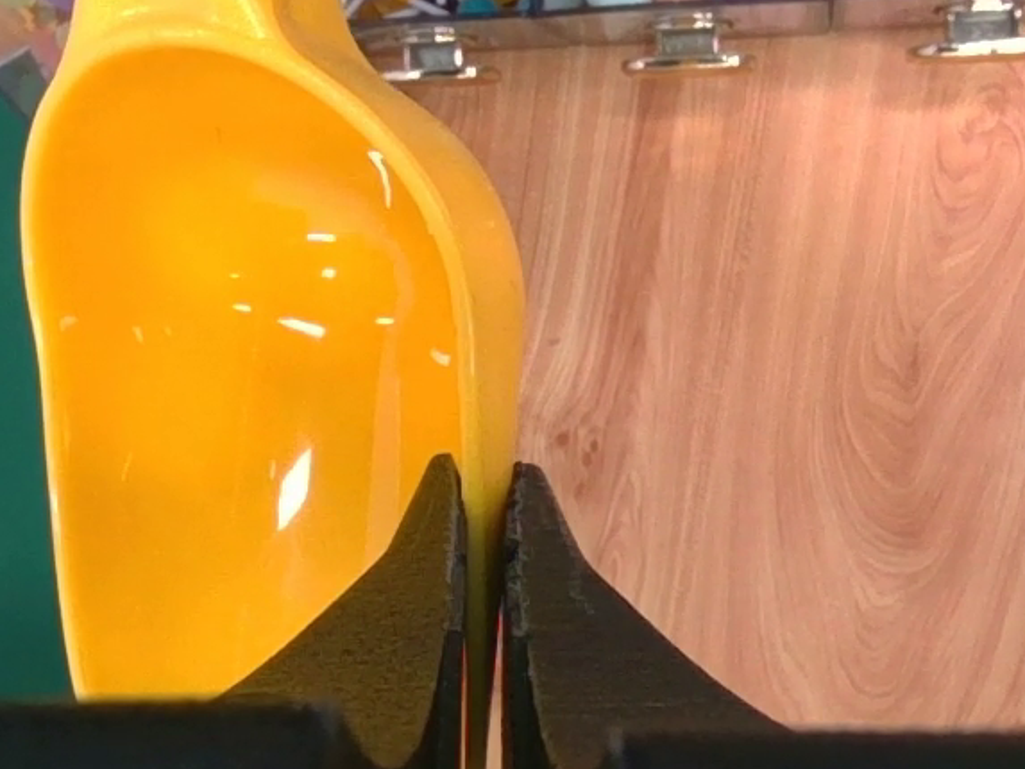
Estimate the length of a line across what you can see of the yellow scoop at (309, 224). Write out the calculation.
Physical size ≈ 5.8 cm
Opposite edges: (22, 224), (507, 224)
Size in the image = 507 − 22 = 485 px
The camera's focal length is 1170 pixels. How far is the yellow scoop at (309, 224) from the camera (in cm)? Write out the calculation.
Depth = focal length × physical size / size in the image = 1170 × 5.8 / 485 = 14.0 cm
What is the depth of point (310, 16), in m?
0.12
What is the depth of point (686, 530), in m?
0.40
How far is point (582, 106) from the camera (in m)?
0.39
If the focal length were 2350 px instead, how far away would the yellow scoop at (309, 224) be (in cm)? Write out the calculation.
Depth = focal length × physical size / size in the image = 2350 × 5.8 / 485 = 28.1 cm
